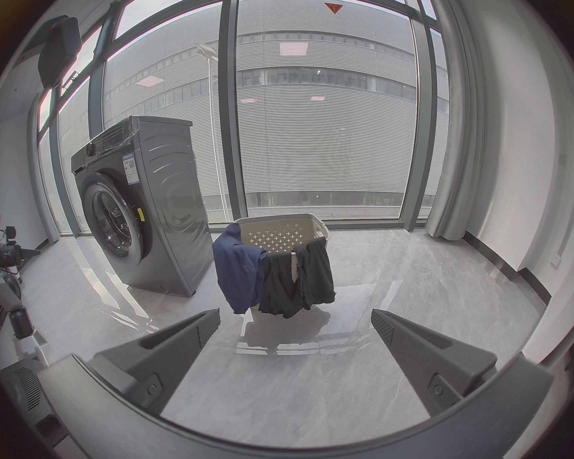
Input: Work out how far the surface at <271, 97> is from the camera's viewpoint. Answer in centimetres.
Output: About 93.3 centimetres.
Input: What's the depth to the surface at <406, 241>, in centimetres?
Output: About 111.3 centimetres.
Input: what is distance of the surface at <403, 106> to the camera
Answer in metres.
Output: About 0.904 metres.
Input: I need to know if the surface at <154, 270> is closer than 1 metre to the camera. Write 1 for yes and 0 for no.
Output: 1
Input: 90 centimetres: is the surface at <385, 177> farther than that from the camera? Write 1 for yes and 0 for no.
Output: 1
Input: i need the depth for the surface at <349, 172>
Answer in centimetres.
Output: About 118.7 centimetres.
